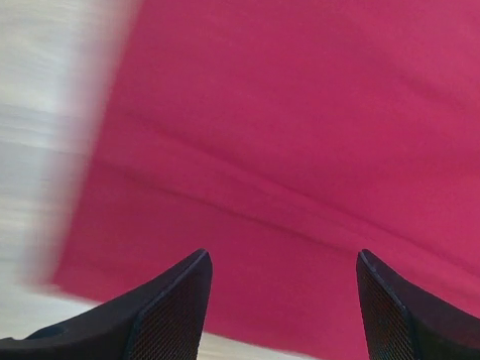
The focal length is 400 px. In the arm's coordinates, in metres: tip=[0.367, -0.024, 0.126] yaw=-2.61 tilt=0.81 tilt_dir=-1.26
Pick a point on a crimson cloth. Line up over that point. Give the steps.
Crimson cloth: at (308, 113)
Where the gripper would land: (251, 224)
Error right in the image ≈ 0.037 m
Error up in the image ≈ 0.070 m
Image right, in the arm's axes = (cos(yaw), sin(yaw)) = (cos(-2.61), sin(-2.61)) = (-0.862, -0.507)
Image up, in the arm's axes = (-sin(yaw), cos(yaw)) = (0.507, -0.862)
Move = error right × image right + error up × image up = 0.037 × (-0.862, -0.507) + 0.070 × (0.507, -0.862) = (0.004, -0.079) m
Goal = tip + move = (0.367, -0.024) + (0.004, -0.079) = (0.371, -0.103) m
Length of the move = √(0.004² + (-0.079)²) = 0.079 m
Lined up before the move (within 0.02 m)? 0.079 ≥ 0.02, so no
